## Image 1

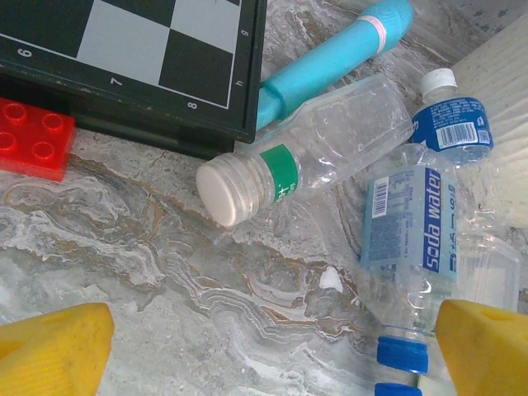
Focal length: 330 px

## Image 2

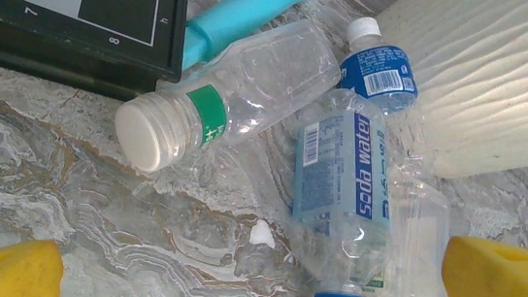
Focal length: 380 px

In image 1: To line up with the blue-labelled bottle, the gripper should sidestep right.
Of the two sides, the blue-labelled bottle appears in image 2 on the right.
